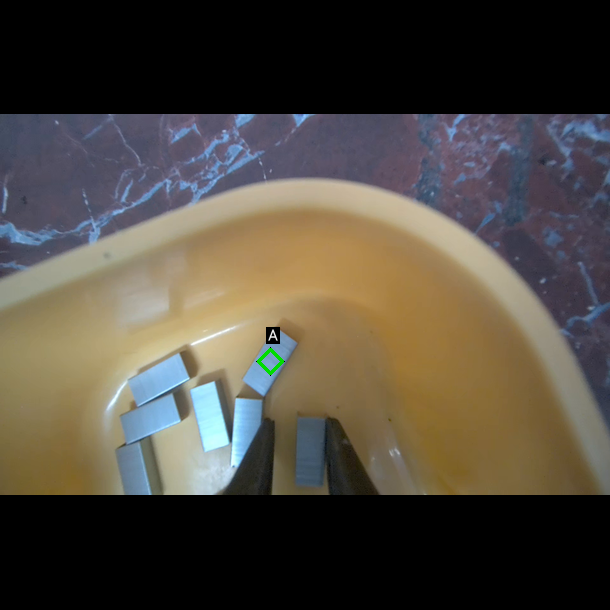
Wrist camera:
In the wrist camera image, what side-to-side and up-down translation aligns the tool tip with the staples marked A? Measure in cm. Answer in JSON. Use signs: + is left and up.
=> {"left_cm": 1.1, "up_cm": 2.3}
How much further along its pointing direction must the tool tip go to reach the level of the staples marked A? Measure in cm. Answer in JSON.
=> {"result_cm": 1.4}
